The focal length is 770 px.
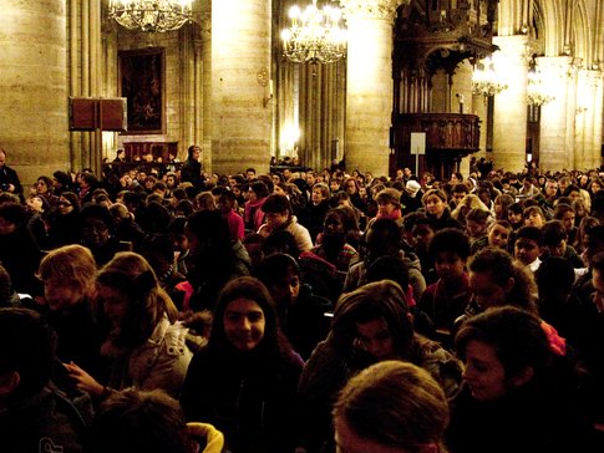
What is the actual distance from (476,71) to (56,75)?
17285 millimetres

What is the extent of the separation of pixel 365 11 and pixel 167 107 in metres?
15.0

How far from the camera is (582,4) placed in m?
34.3

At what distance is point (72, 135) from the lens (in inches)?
843

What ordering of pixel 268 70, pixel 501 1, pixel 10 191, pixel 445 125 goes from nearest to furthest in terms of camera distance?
pixel 10 191, pixel 268 70, pixel 445 125, pixel 501 1

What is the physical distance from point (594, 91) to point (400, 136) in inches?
707

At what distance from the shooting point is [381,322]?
125 inches

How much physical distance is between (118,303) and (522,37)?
24786 millimetres

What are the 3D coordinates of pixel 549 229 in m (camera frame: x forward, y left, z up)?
(5.94, -1.94, -0.02)

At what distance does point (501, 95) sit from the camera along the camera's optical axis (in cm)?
2677

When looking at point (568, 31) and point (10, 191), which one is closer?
point (10, 191)

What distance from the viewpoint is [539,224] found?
23.8 ft

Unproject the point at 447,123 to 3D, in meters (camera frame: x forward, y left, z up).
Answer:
(22.46, -4.29, 3.02)

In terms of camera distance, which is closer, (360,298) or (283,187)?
(360,298)

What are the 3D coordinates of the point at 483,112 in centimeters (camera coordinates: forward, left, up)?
(3343, -799, 500)

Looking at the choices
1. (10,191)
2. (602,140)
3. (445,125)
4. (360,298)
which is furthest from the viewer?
(602,140)

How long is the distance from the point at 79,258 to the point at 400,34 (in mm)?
19703

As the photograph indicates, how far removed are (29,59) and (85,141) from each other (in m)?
11.4

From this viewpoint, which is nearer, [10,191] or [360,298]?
[360,298]

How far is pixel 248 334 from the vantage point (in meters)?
3.38

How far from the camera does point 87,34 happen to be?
70.3 ft

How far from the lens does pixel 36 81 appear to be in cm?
1049

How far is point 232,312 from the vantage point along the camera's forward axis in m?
3.40
